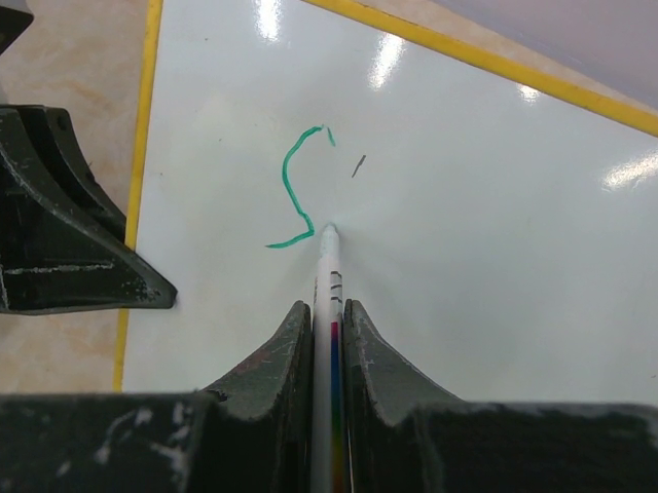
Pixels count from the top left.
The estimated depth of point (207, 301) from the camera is 244 mm.
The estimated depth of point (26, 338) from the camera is 353 mm.
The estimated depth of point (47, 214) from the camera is 221 mm.
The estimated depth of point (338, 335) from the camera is 122 mm.
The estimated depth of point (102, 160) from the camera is 418 mm.
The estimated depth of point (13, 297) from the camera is 223 mm.
